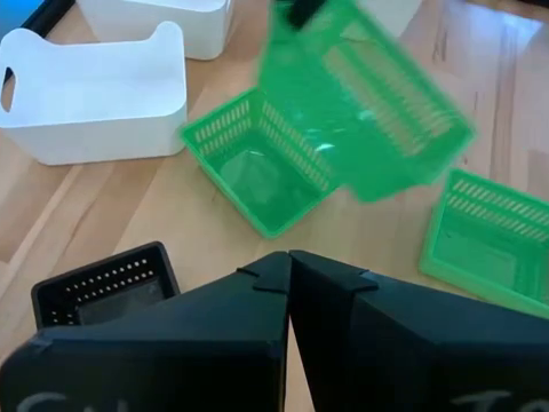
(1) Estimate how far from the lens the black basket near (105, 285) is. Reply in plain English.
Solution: The photo places the black basket near (105, 285) at a depth of 332 mm.
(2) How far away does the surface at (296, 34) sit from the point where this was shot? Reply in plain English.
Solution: Relative to the camera, the surface at (296, 34) sits at a depth of 274 mm.
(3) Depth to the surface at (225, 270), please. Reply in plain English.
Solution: Measured from the camera, the surface at (225, 270) is 385 mm away.
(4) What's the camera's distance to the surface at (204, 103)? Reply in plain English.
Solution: The camera is separated from the surface at (204, 103) by 480 mm.
